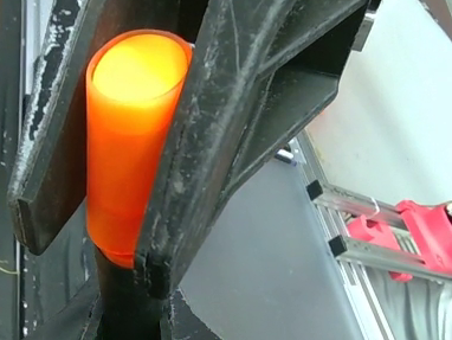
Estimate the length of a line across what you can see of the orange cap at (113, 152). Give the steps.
True size ≈ 3.6 cm
Endpoints: (90, 235), (148, 30)
Size in pixels = √((148 − 90)² + (235 − 30)²) = 213 px
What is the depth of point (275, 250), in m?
0.666
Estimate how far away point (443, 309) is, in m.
1.015
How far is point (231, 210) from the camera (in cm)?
65.8
